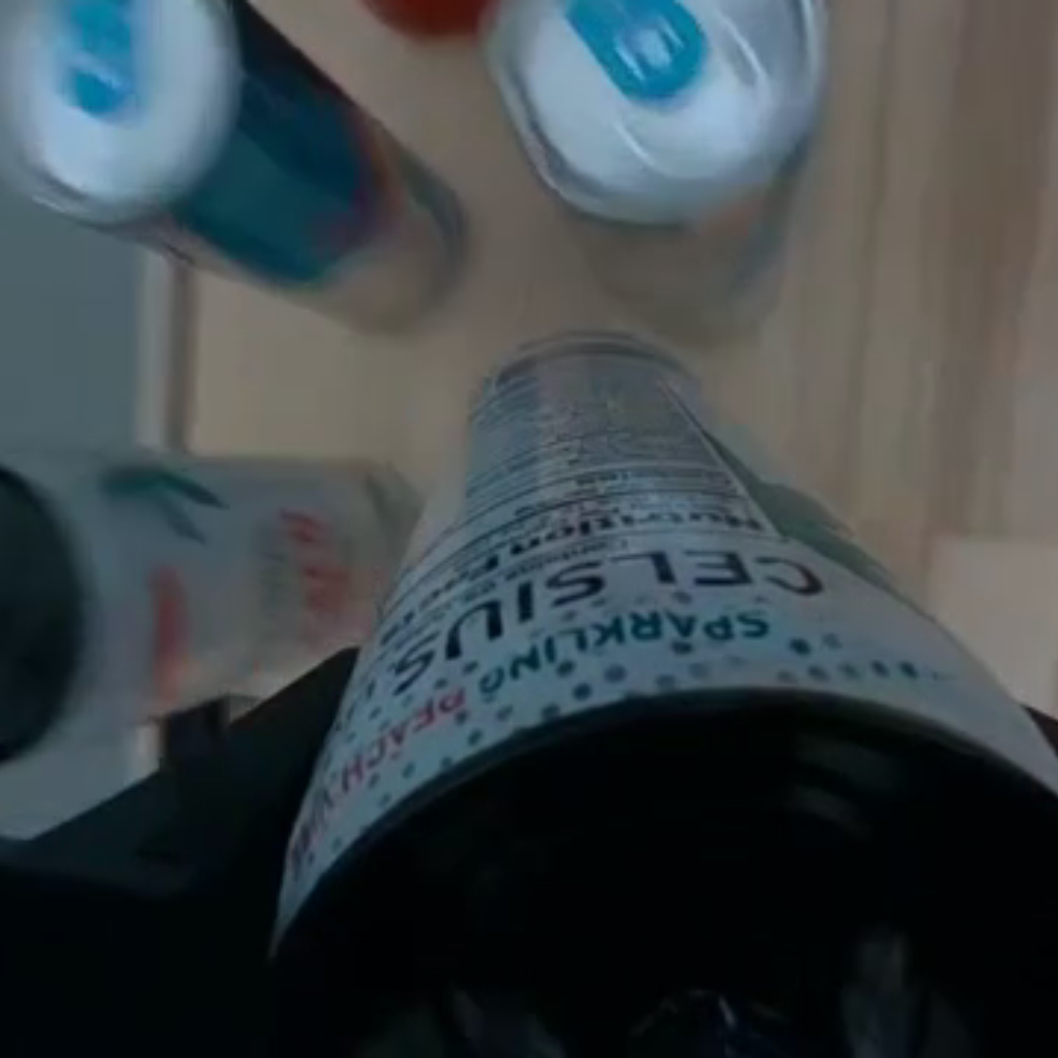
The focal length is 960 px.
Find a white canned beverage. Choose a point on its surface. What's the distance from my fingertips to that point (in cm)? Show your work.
Where the fingertips would meet: pixel (655, 707), depth ~ 11.0 cm
White canned beverage: pixel (66, 587), depth ~ 15.3 cm
Ahead = object depth - fingertip depth = 15.3 - 11.0 = 4.3 cm
Right of the fingertips ~ -9.1 cm
Down from the fingertips ~ -1.1 cm
Total distance = sqrt(ahead**2 + right**2 + down**2) = sqrt(4.3**2 + (-9.1)**2 + (-1.1)**2) = 10.1 cm
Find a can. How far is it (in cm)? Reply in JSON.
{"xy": [169, 128], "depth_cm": 16.9}
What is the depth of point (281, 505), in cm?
21.4
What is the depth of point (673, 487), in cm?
8.5
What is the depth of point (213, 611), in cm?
18.1
